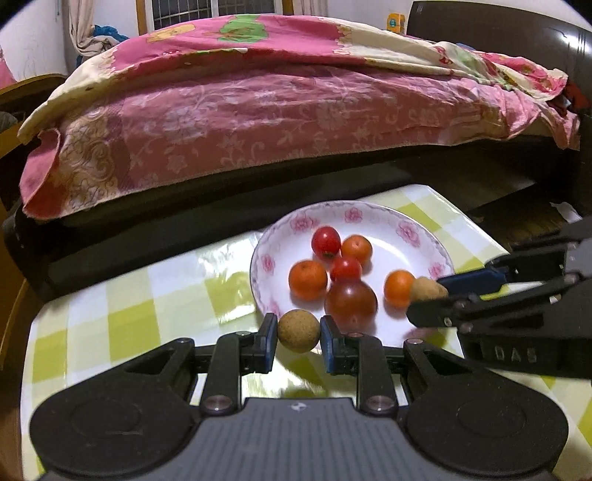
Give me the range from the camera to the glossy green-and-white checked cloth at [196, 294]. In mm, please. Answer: Depth: 252 millimetres.
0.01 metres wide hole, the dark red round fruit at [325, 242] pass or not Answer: no
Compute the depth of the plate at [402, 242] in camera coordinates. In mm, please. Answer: Depth: 275 millimetres.
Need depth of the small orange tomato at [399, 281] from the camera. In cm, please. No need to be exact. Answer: Approximately 22 centimetres.
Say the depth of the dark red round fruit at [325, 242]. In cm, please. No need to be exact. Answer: Around 26 centimetres.
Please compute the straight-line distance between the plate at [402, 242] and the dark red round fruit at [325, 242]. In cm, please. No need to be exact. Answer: Somewhere around 8 centimetres.
